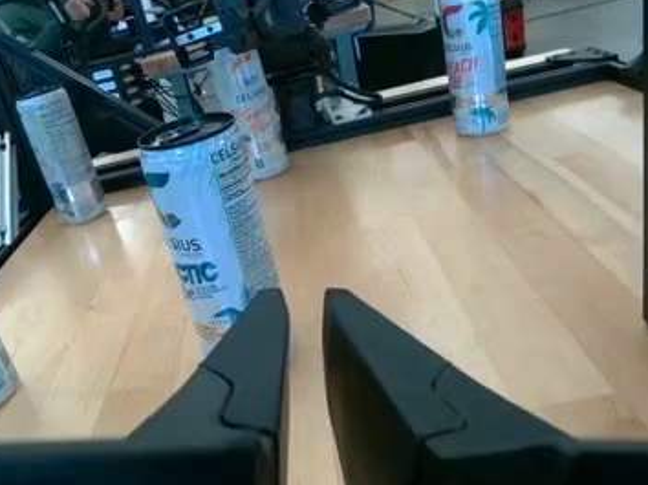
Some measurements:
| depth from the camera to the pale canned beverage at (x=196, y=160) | 11.8 inches |
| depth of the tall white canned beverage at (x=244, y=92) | 25.0 inches |
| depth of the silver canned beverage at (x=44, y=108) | 25.3 inches |
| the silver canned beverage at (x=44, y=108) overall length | 5.9 inches |
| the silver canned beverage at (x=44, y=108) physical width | 2.1 inches |
